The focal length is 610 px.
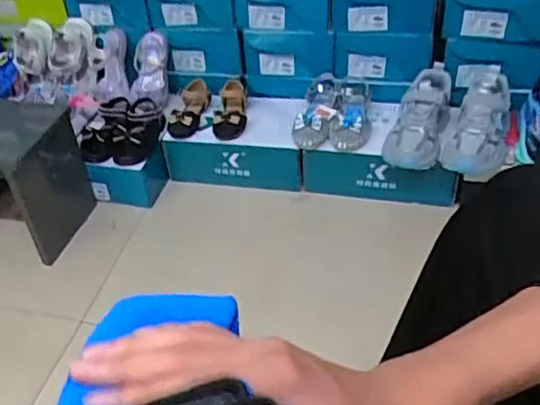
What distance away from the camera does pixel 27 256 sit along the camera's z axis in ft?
4.53

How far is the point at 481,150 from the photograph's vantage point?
45.06 inches

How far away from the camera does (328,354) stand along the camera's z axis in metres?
1.52

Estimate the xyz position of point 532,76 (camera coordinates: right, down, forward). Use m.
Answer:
(0.517, -0.247, 1.252)

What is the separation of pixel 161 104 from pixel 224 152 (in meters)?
0.26

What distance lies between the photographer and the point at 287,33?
1.41 metres

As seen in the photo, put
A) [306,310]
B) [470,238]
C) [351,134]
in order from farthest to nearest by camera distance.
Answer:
[306,310]
[351,134]
[470,238]

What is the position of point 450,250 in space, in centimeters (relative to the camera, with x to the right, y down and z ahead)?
(35.0, 9.5, 121.3)

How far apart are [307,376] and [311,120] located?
1.08 metres

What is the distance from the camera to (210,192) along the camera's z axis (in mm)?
1449

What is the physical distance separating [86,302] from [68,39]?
655 millimetres

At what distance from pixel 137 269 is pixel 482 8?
980mm

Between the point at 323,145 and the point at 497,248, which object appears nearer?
the point at 497,248

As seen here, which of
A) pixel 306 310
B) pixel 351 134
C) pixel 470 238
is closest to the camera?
pixel 470 238

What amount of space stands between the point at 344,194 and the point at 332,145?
0.14m

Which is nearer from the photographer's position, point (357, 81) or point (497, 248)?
point (497, 248)

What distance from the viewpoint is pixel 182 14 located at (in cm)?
148.5

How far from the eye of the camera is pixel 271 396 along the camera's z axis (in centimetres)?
28.6

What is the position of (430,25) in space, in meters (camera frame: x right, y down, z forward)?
(0.330, -0.365, 1.301)

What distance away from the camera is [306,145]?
4.421 ft

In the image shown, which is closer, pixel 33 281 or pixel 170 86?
pixel 33 281

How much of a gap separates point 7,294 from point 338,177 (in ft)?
2.66

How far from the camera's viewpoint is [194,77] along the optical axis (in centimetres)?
157.6
